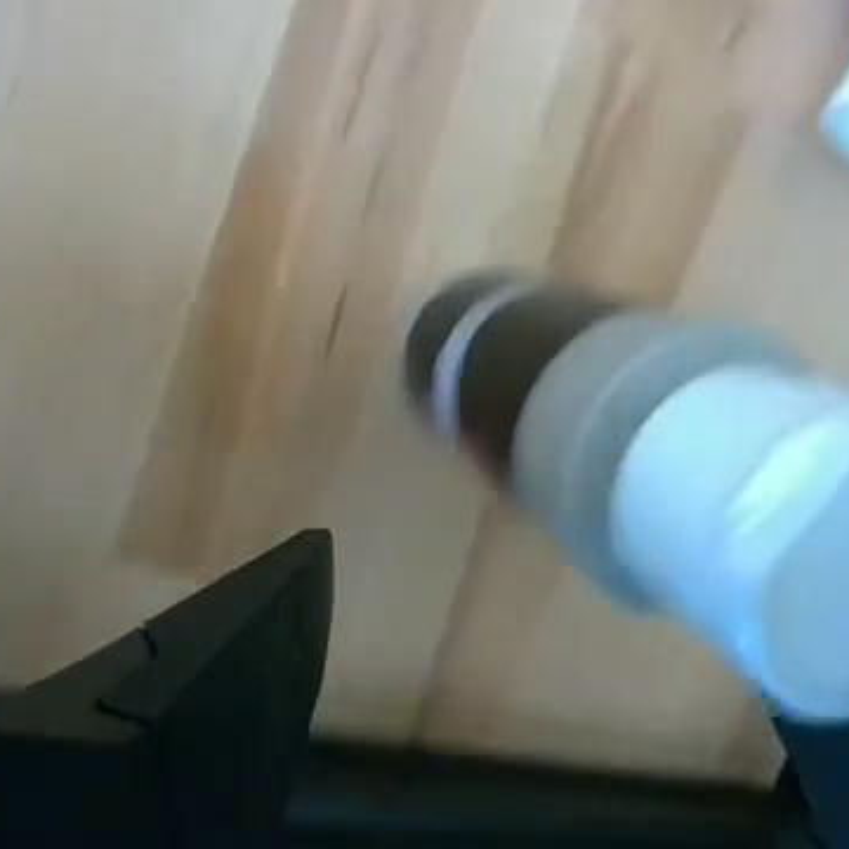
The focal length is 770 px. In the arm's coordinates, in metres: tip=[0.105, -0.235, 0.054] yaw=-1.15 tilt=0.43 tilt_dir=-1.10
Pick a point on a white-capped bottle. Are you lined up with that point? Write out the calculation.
White-capped bottle: at (696, 510)
Going straight down, the gripper lands at: (414, 455)
Gap right in the picture ≈ -0.008 m, after correcting for the viewing angle (in raw pixels, the point is right of the landing spot)
Gap up in the picture ≈ 0.027 m, after correcting for the viewing angle (in raw pixels, the point is below the landing spot)
Picture right, in the arm's axes = (cos(yaw), sin(yaw)) = (cos(-1.15), sin(-1.15)) = (0.408, -0.913)
Picture up, in the arm's axes = (-sin(yaw), cos(yaw)) = (0.913, 0.408)
Move = gap right × picture right + gap up × picture up = -0.008 × (0.408, -0.913) + 0.027 × (0.913, 0.408) = (0.021, 0.018) m
New position = tip + move = (0.105, -0.235) + (0.021, 0.018) = (0.126, -0.217) m
Length of the move = √(0.021² + 0.018²) = 0.028 m
Lined up (within 0.02 m)? 0.028 ≥ 0.02, so no
